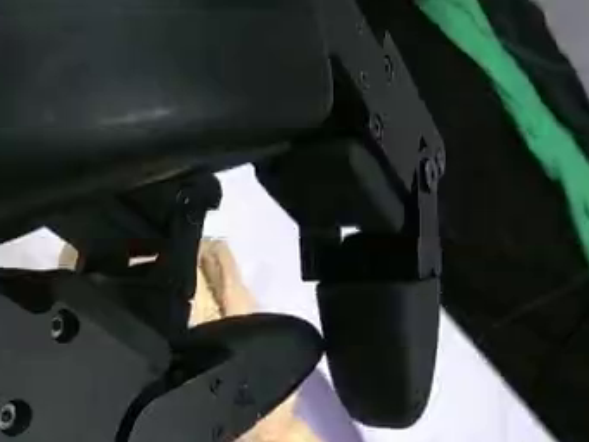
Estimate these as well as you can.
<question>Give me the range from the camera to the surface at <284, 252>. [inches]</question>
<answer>18.1 inches</answer>
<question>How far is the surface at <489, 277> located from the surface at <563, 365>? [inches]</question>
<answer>6.3 inches</answer>
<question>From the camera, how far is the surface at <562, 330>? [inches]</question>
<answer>34.3 inches</answer>
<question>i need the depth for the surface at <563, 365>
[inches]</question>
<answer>34.8 inches</answer>
